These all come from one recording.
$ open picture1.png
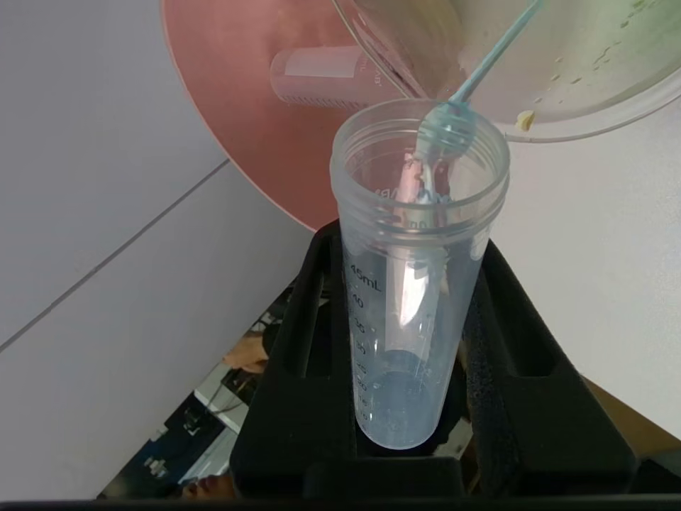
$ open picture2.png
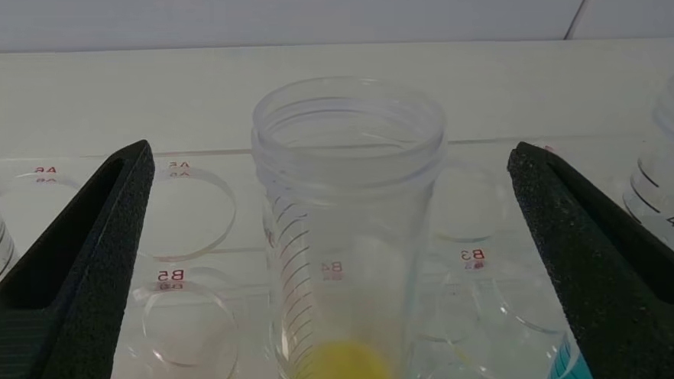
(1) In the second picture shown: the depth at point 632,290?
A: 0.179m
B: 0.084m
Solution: B
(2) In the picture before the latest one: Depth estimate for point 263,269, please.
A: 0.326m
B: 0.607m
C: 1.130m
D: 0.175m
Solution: B
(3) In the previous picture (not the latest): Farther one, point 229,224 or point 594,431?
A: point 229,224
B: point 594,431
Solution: A
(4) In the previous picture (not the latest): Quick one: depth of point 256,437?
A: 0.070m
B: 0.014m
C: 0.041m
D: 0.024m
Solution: A
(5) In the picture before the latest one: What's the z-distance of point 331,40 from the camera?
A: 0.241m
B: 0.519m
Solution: A
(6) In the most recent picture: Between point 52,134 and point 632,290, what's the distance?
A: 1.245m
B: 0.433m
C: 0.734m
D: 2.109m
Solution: B
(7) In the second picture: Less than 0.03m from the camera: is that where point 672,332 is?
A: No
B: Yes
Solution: A
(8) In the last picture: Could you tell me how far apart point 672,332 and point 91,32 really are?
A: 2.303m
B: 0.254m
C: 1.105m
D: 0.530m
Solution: D
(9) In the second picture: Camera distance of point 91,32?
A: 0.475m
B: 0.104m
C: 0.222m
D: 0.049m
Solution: A
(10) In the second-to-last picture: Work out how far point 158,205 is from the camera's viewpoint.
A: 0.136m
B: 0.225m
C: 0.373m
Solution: C
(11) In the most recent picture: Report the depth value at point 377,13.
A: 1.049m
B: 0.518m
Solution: B
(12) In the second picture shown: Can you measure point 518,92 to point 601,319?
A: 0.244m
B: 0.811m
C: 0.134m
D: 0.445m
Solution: D
